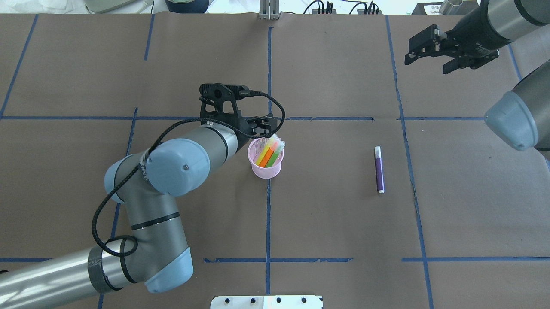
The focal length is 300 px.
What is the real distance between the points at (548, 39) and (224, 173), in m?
1.170
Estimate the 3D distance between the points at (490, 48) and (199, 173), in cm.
48.4
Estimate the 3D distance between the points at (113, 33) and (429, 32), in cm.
96.6
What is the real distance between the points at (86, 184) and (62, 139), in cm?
16.2
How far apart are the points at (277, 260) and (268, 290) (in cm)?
7.3
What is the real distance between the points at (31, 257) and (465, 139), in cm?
121.5
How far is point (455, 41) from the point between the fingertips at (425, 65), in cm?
11.0
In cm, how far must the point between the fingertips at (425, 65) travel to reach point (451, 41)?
11.1
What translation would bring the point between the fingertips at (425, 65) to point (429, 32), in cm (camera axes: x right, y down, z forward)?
-4.5, -2.7, -10.5
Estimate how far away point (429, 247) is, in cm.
77.0
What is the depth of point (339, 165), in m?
0.849
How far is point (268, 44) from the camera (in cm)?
99.2
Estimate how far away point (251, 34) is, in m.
1.013
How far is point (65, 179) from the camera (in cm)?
82.2
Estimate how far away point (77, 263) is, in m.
0.450
